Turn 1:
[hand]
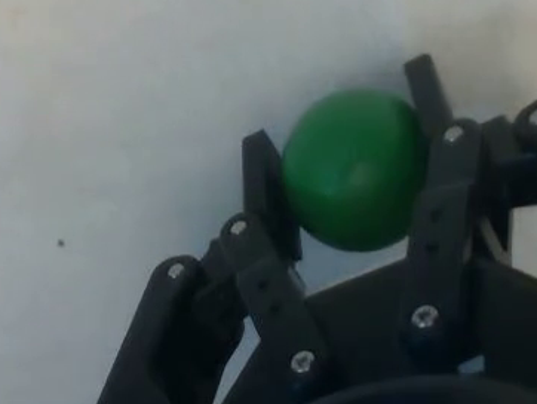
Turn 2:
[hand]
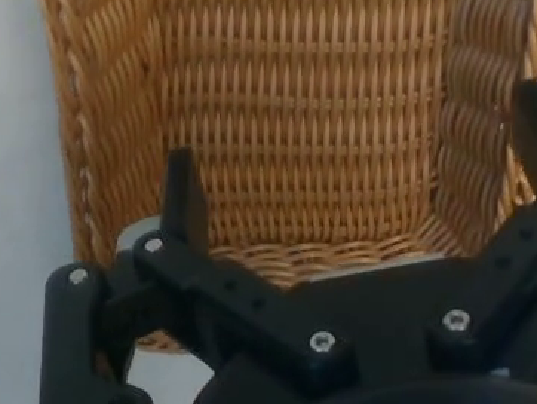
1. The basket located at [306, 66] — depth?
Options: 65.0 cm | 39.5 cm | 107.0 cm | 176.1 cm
39.5 cm
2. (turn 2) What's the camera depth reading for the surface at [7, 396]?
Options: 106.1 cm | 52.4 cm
52.4 cm
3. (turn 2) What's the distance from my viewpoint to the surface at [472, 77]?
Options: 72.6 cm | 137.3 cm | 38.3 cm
38.3 cm
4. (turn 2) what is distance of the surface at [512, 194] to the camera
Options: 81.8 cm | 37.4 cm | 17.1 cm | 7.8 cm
37.4 cm
